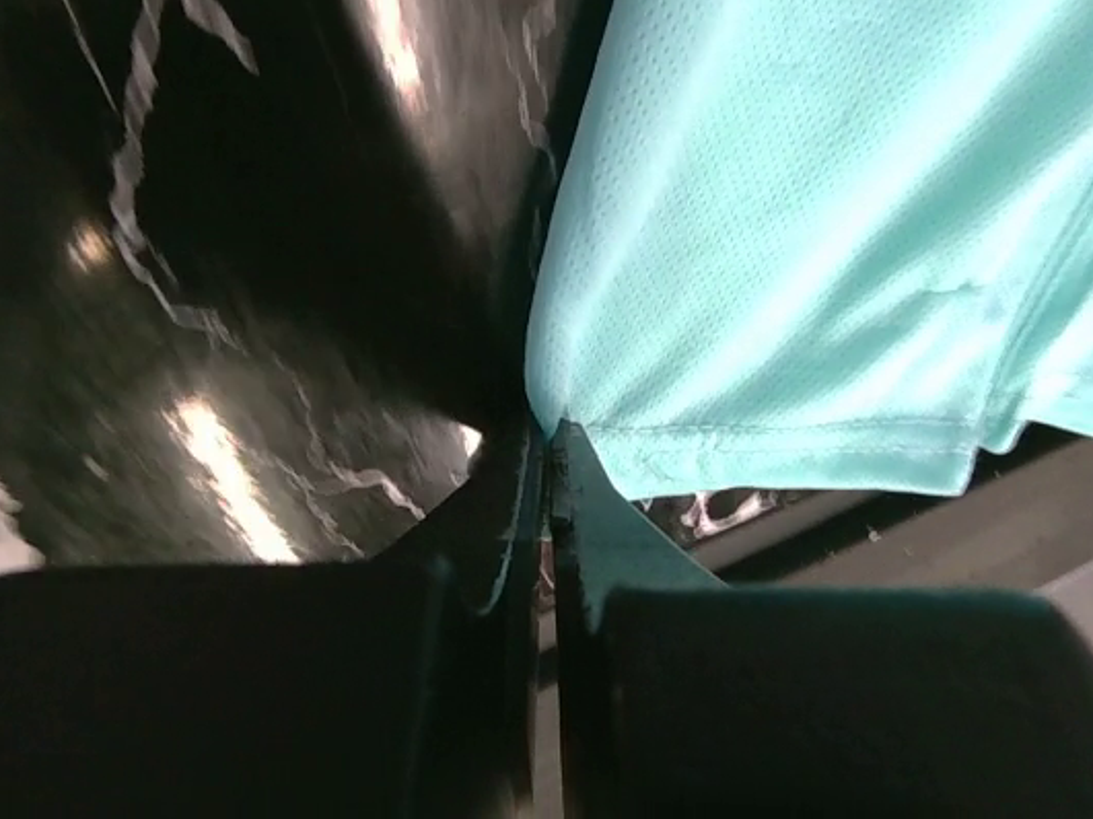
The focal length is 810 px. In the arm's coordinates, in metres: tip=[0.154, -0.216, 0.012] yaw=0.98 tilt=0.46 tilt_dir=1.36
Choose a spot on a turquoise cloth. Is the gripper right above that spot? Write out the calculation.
Turquoise cloth: at (882, 221)
Spot straight below the gripper: (548, 436)
Offset right in the picture: about 0.067 m
Offset up in the picture: about 0.032 m
Picture right, in the arm's axes = (cos(yaw), sin(yaw)) = (cos(0.98), sin(0.98)) = (0.557, 0.830)
Picture up, in the arm's axes = (-sin(yaw), cos(yaw)) = (-0.830, 0.557)
Move = offset right * picture right + offset up * picture up = 0.067 * (0.557, 0.830) + 0.032 * (-0.830, 0.557) = (0.011, 0.073) m
Target = tip + move = (0.154, -0.216) + (0.011, 0.073) = (0.165, -0.143) m
Distance to move = sqrt(0.011^2 + 0.073^2) = 0.074 m
Lined up (within 0.02 m)? 0.074 >= 0.02, so no
